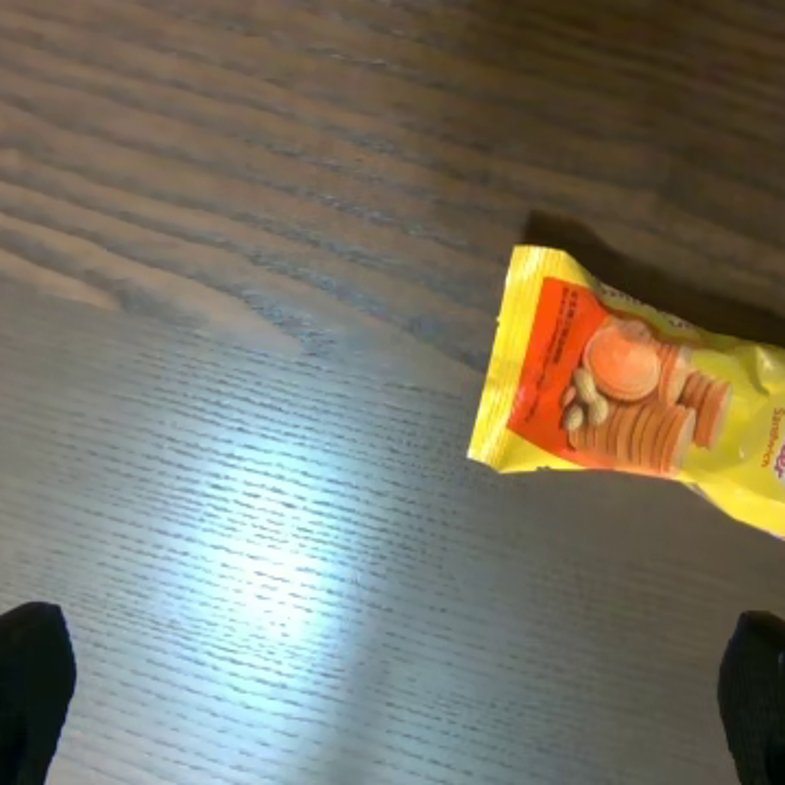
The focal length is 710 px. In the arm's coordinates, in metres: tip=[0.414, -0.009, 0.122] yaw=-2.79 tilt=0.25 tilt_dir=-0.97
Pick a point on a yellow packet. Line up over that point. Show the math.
Yellow packet: pixel (631, 393)
Spot straight below the gripper: (413, 409)
Error right in the picture ≈ 0.058 m
Error up in the picture ≈ 0.014 m
Picture right, in the arm's axes = (cos(yaw), sin(yaw)) = (cos(-2.79), sin(-2.79)) = (-0.939, -0.344)
Picture up, in the arm's axes = (-sin(yaw), cos(yaw)) = (0.344, -0.939)
Move = error right * picture right + error up * picture up = 0.058 * (-0.939, -0.344) + 0.014 * (0.344, -0.939) = (-0.050, -0.033) m
Goal = tip + move = (0.414, -0.009) + (-0.050, -0.033) = (0.364, -0.042) m
Length of the move = sqrt((-0.050)^2 + (-0.033)^2) = 0.060 m
Lined up before the move (within 0.02 m)? 0.060 >= 0.02, so no
